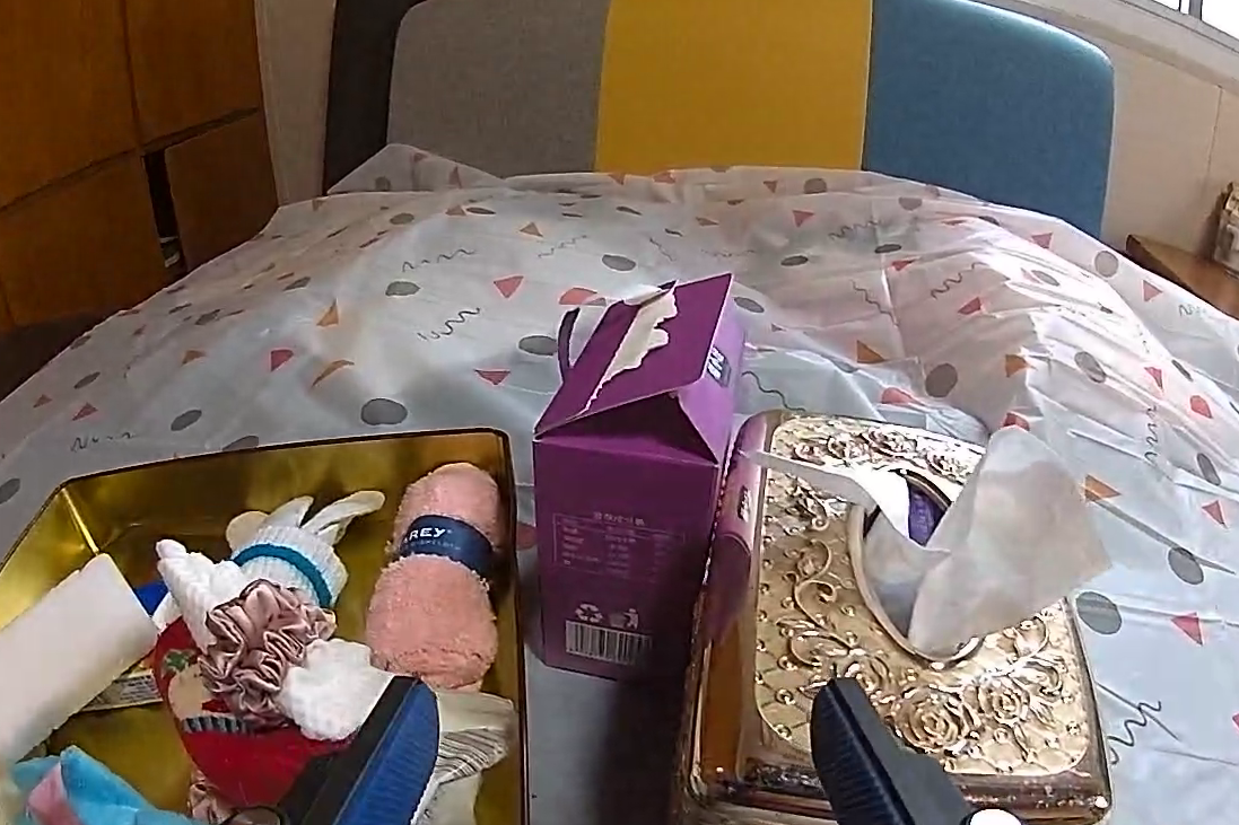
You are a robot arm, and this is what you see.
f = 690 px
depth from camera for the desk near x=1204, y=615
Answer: ~302mm
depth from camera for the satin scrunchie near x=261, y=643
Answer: ~195mm
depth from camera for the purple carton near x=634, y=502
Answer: ~222mm
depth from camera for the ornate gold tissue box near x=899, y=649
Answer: ~168mm
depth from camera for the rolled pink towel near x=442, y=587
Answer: ~264mm
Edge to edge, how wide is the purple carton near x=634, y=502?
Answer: ~59mm
